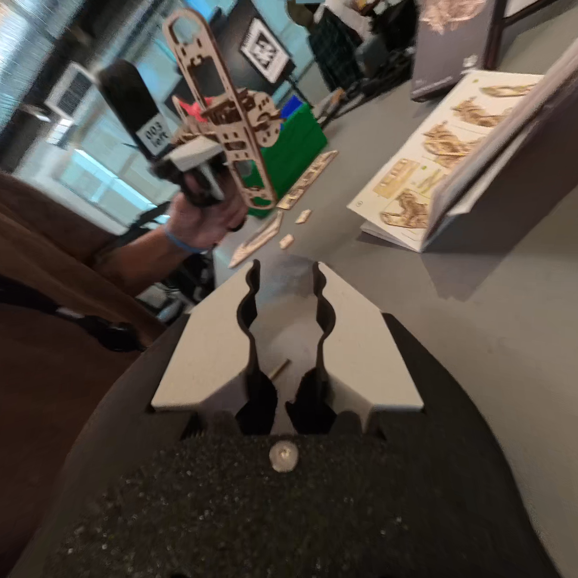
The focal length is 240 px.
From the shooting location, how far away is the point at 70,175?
4328 mm

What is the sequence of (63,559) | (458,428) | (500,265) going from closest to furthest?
1. (63,559)
2. (458,428)
3. (500,265)

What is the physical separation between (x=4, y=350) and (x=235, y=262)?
1.325 ft

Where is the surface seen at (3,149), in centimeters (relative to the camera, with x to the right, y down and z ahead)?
(-412.2, -202.1, 350.5)

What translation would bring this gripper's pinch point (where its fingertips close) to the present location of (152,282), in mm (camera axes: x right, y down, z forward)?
(-238, 3, 273)

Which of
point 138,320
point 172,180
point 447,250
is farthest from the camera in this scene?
point 138,320

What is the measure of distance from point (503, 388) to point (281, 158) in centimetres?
63.4

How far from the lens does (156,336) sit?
1.201 ft

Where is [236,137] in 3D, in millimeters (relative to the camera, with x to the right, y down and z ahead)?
(-39, -114, 182)

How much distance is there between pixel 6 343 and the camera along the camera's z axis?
0.700ft

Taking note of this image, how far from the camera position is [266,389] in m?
0.226

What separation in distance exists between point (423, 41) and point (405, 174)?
0.740 feet

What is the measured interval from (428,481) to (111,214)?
6.009 metres

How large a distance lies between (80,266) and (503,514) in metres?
0.431

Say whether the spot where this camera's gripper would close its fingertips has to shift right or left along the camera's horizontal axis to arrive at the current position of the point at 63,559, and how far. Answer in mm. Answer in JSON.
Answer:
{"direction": "left", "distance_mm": 34}

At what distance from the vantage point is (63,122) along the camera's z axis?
3.423 meters

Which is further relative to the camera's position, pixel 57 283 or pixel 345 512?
pixel 57 283

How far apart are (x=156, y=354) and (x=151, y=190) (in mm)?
5770

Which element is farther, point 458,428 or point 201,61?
point 201,61

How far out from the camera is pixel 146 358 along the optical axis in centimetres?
7.6

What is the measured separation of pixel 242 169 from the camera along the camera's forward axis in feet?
0.903

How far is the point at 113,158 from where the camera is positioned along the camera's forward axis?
4.434 metres

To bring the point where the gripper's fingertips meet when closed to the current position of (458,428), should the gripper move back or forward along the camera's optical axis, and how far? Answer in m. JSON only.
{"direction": "back", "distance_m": 0.094}

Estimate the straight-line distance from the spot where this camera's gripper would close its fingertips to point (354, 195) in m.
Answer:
0.243

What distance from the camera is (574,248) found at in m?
0.125

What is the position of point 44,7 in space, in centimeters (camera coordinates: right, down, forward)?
(-221.8, -254.9, 219.9)

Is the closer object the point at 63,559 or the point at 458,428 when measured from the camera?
the point at 63,559
